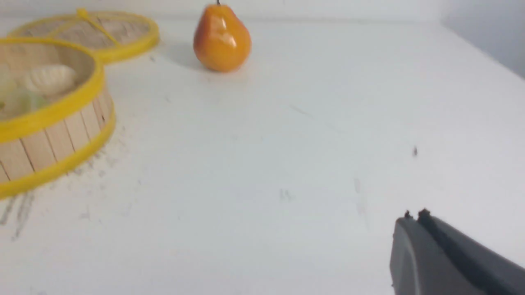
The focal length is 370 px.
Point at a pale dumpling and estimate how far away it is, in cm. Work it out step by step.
Pixel: (48, 80)
Opposite edges: (45, 66), (52, 95)
Span in the image = √((52 − 45)² + (95 − 66)²) = 30 px
Actual span ≈ 3.1 cm
Distance from the camera = focal length × actual span ÷ span in the image = 370 × 3.1 ÷ 30 = 38.2 cm
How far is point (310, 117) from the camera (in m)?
0.436
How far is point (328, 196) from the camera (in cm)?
32.5
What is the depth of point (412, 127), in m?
0.423
